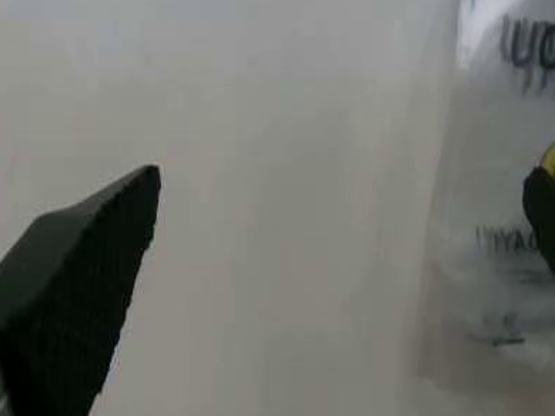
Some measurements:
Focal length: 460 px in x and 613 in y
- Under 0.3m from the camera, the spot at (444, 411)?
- nope
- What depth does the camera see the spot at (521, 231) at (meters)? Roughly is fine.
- about 0.42m
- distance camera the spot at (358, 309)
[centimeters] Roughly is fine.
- about 51cm
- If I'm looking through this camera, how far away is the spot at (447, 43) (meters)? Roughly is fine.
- about 0.43m
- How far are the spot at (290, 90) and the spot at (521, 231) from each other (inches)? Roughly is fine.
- about 10in
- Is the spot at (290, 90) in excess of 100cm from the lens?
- nope
